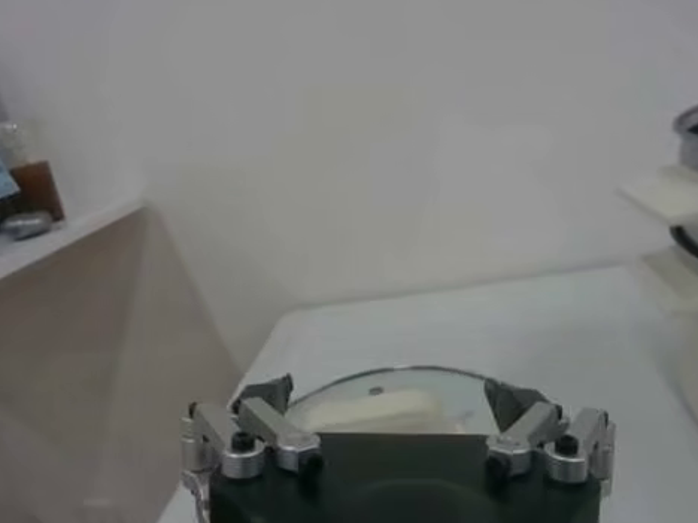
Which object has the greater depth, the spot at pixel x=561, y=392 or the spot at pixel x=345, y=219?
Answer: the spot at pixel x=345, y=219
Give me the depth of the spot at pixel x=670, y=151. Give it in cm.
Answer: Estimated at 54.7 cm.
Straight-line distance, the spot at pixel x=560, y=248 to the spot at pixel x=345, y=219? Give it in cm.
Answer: 27.6 cm or so.
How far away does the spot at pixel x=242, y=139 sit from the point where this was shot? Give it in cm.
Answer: 63.2 cm or so.
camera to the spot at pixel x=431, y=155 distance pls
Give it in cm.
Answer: Roughly 59.6 cm from the viewpoint.
